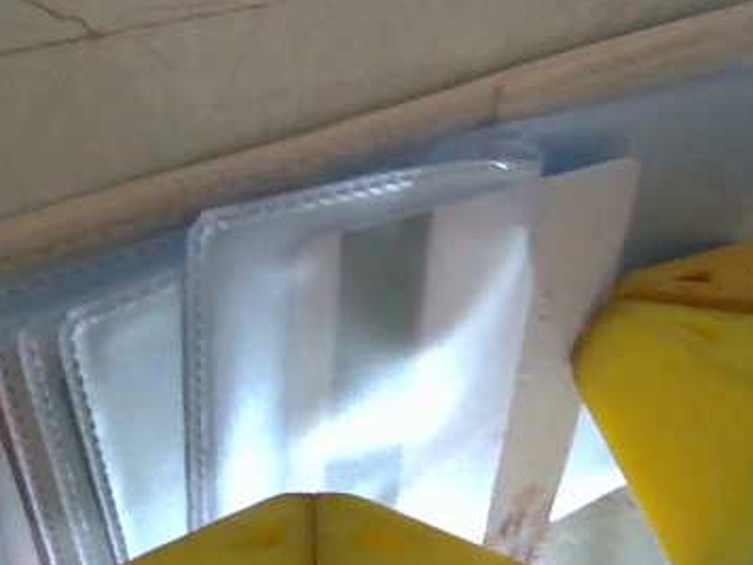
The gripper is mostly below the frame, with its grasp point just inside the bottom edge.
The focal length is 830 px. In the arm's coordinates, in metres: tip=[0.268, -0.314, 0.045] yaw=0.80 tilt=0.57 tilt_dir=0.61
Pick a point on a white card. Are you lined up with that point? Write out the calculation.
White card: pixel (580, 267)
Going straight down, the gripper lands at: (231, 431)
Error right in the image ≈ 0.057 m
Error up in the image ≈ 0.007 m
Image right, in the arm's axes = (cos(yaw), sin(yaw)) = (cos(0.80), sin(0.80)) = (0.697, 0.717)
Image up, in the arm's axes = (-sin(yaw), cos(yaw)) = (-0.717, 0.697)
Move = error right · image right + error up · image up = 0.057 · (0.697, 0.717) + 0.007 · (-0.717, 0.697) = (0.035, 0.046) m
Target = tip + move = (0.268, -0.314) + (0.035, 0.046) = (0.303, -0.268) m
Length of the move = √(0.035² + 0.046²) = 0.058 m
Lined up (within 0.02 m)? 0.058 ≥ 0.02, so no
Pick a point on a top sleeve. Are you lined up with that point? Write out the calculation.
Top sleeve: pixel (362, 348)
Going straight down, the gripper lands at: (231, 431)
Error right in the image ≈ 0.019 m
Error up in the image ≈ 0.006 m
Image right, in the arm's axes = (cos(yaw), sin(yaw)) = (cos(0.80), sin(0.80)) = (0.697, 0.717)
Image up, in the arm's axes = (-sin(yaw), cos(yaw)) = (-0.717, 0.697)
Move = error right · image right + error up · image up = 0.019 · (0.697, 0.717) + 0.006 · (-0.717, 0.697) = (0.009, 0.018) m
Target = tip + move = (0.268, -0.314) + (0.009, 0.018) = (0.277, -0.296) m
Length of the move = √(0.009² + 0.018²) = 0.02012 m
Lined up (within 0.02 m)? 0.02012 ≥ 0.02, so no
